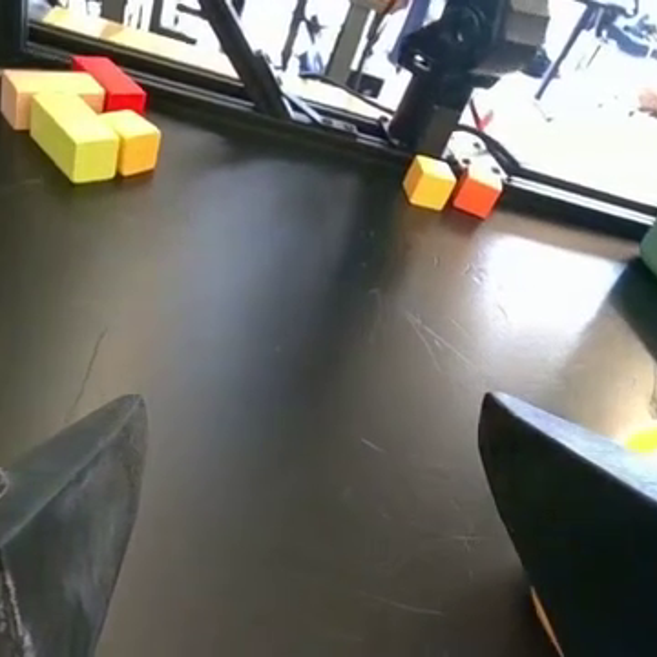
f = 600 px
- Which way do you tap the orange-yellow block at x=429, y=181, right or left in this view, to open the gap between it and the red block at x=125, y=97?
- right
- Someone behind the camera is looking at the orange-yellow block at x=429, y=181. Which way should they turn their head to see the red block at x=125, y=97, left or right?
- left
